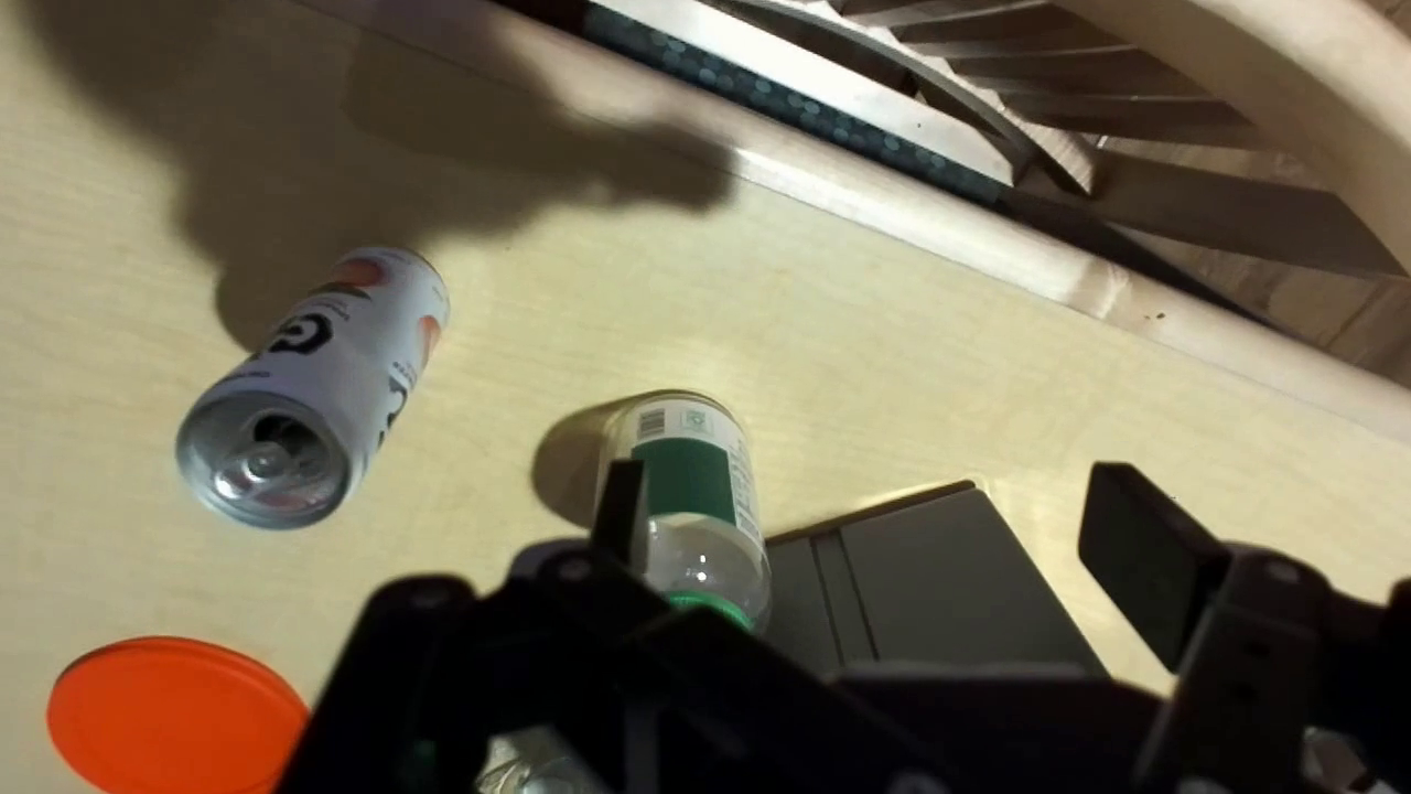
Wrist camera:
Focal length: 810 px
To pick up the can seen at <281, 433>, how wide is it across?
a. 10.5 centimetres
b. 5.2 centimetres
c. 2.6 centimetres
b
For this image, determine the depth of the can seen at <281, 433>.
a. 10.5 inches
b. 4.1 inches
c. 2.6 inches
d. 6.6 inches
a
